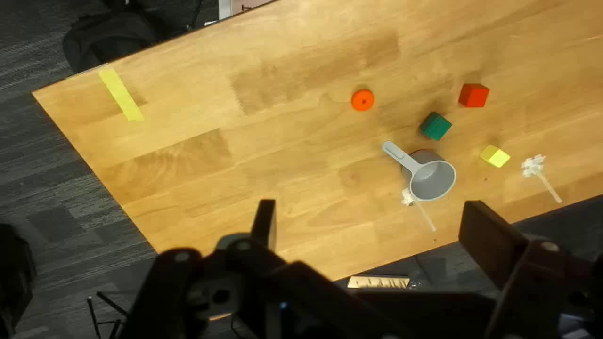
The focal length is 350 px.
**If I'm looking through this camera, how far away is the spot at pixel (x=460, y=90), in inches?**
The spot at pixel (x=460, y=90) sits about 23.5 in away.

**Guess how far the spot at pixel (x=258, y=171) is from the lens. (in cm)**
About 63.5 cm.

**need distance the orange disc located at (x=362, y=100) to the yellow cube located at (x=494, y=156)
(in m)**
Around 0.286 m, point to point.

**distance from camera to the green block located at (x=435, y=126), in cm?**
Roughly 58.9 cm.

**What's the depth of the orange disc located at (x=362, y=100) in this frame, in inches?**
Maybe 22.7 in.

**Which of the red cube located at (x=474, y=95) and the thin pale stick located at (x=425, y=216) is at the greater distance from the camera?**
The thin pale stick is more distant.

